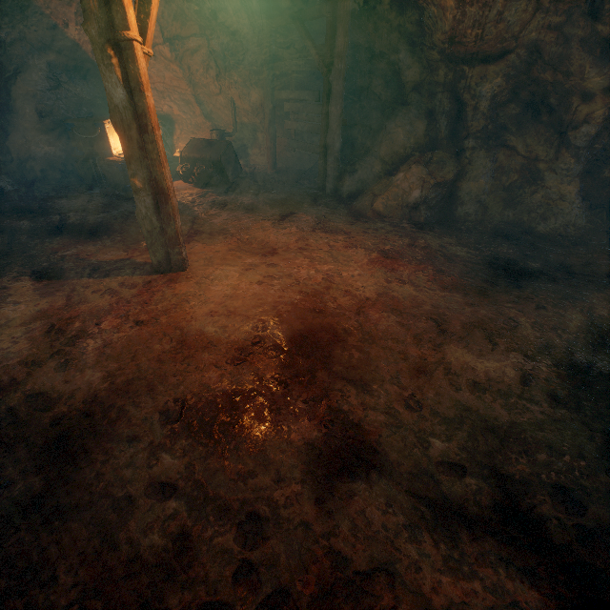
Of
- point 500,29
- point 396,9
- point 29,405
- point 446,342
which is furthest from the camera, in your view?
point 396,9

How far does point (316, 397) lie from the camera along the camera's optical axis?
115 inches

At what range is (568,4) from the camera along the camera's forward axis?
541cm

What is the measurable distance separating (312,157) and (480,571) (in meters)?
12.2

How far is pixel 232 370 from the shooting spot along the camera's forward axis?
10.4 ft

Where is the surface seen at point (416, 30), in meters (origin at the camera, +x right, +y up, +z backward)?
(2.58, 6.37, -7.09)

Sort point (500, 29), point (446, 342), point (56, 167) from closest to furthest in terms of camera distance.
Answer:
point (446, 342) → point (500, 29) → point (56, 167)

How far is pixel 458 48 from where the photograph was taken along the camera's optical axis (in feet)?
20.0

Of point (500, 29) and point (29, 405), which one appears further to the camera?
point (500, 29)

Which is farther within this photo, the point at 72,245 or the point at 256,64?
the point at 256,64

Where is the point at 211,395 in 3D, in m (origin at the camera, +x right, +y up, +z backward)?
(-0.89, -0.85, -2.89)

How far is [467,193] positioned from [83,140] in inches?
402

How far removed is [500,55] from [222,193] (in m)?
7.06

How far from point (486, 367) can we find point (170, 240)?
458 centimetres

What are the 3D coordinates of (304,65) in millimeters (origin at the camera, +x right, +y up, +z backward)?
(-13, 6717, -8547)

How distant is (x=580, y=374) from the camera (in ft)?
10.5

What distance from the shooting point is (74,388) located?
3008mm

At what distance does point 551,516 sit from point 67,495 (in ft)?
11.1

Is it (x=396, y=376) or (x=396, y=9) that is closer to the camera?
(x=396, y=376)

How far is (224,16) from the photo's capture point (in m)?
9.55

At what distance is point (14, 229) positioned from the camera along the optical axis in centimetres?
624

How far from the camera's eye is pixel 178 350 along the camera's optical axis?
343 centimetres

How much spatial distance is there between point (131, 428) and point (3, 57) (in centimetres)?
1255
